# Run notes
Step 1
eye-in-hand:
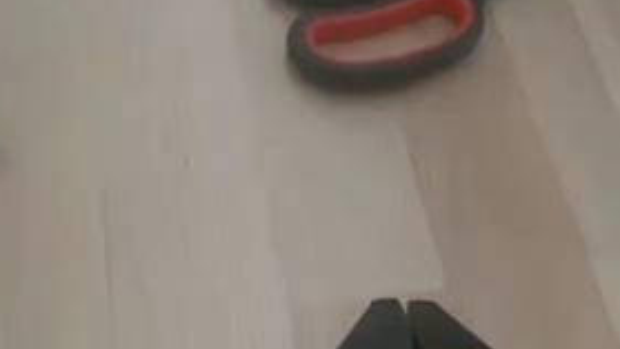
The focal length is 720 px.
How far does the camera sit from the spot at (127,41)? 23.6 centimeters.
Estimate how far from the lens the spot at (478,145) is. 23.5 centimeters.
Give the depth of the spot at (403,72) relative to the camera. 23.7 centimeters.
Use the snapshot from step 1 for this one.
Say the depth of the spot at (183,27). 24.2 centimeters.
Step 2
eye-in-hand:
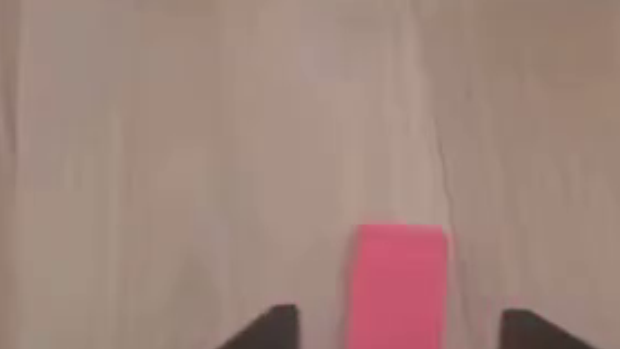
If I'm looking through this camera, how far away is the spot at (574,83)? 16.8 centimeters.
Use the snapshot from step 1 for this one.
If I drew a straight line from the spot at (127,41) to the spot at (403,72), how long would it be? 8.9 centimeters.
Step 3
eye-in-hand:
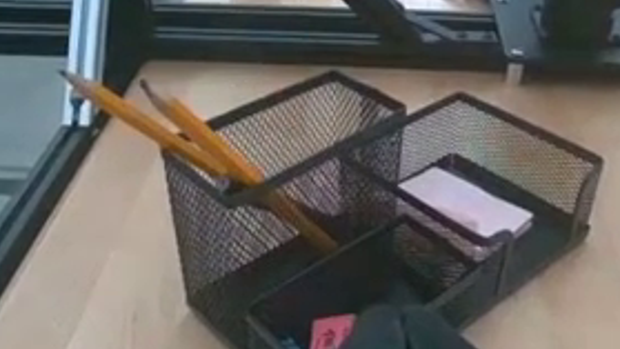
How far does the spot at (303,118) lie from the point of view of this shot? 35.2 centimeters.
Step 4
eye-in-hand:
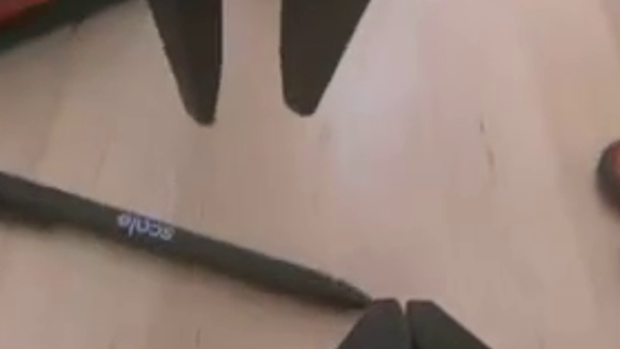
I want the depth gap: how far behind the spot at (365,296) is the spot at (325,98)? 7.0 centimeters.
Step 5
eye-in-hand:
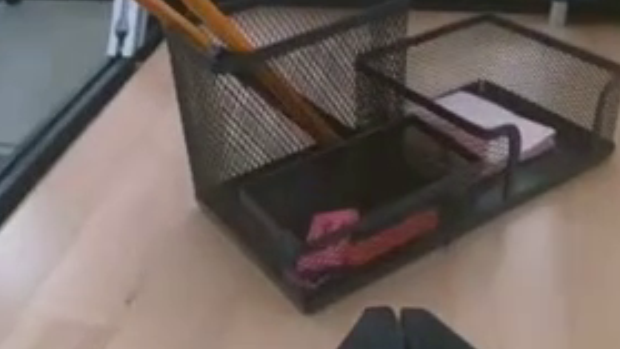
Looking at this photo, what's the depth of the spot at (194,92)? 32.5 centimeters.
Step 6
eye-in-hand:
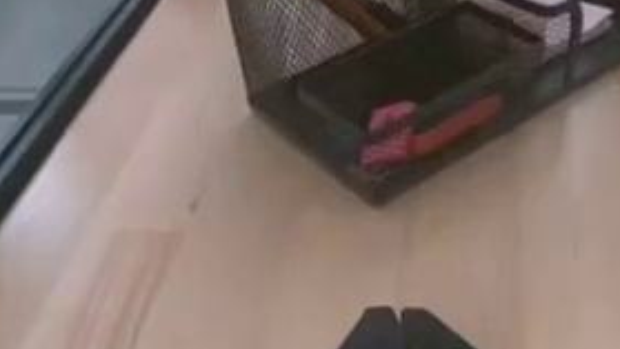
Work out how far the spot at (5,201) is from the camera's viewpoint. 35.3 centimeters.
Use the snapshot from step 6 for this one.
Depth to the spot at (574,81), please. 35.0 centimeters.
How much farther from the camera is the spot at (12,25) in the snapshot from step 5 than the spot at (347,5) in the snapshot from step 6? 260.6 centimeters.
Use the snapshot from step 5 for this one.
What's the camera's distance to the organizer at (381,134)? 36.3 centimeters.
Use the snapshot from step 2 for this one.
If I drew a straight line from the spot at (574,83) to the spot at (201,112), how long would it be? 8.7 centimeters.
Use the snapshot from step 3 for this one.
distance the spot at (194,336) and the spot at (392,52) 31.5 centimeters.
